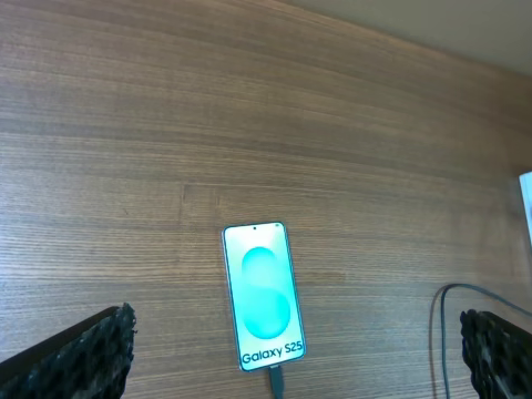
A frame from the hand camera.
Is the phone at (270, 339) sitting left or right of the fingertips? Hmm, left.
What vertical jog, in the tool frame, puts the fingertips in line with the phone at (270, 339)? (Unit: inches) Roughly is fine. It's 8 in down.
